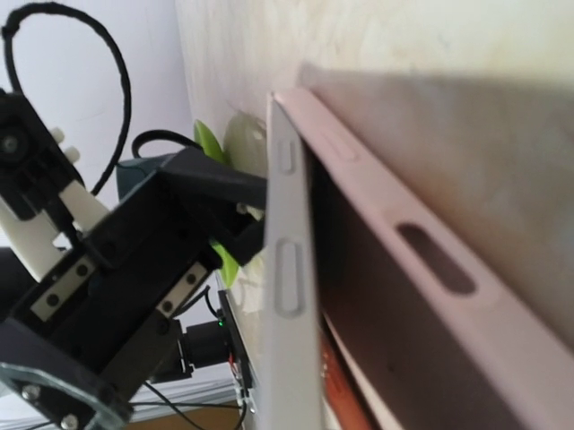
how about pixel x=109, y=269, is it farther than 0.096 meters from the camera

Yes

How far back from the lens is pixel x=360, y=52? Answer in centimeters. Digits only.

10.5

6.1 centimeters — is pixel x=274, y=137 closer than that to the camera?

No

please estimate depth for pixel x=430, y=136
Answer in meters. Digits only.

0.084

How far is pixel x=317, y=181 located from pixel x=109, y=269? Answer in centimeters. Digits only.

13.7

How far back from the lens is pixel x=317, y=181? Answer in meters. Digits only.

0.111

